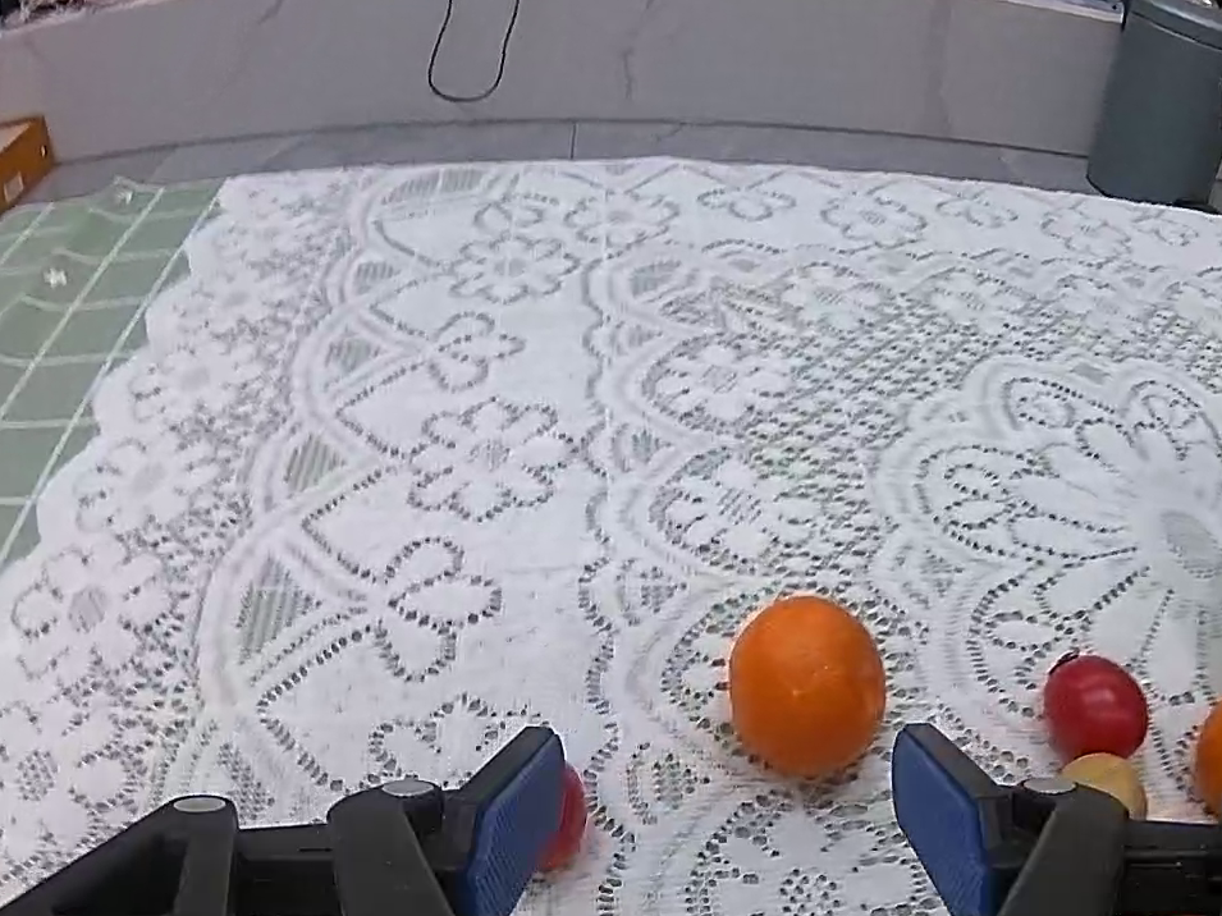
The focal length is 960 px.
> Grasp planning: width of the big orange, in millimetres? A rough figure will do. Answer in a sentence.
The span of the big orange from edge to edge is 42 mm.
> For the grey bin and the big orange, which is farther from the camera? Answer in a sentence.
Of the grey bin and the big orange, the one sitting further away is the grey bin.
